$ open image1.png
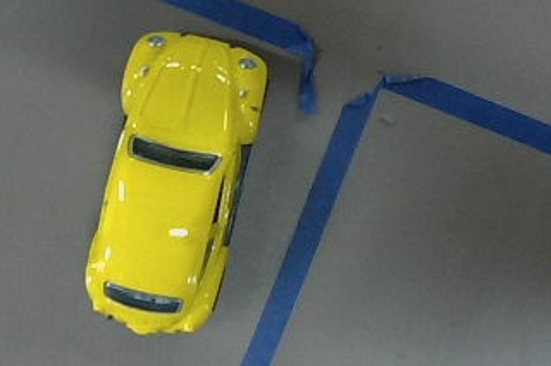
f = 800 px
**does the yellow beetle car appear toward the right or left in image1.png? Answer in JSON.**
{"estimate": "left"}

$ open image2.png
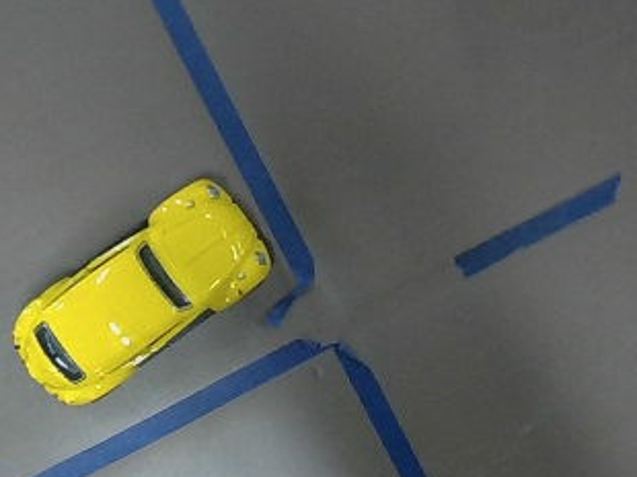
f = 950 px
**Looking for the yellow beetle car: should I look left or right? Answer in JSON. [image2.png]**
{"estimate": "left"}

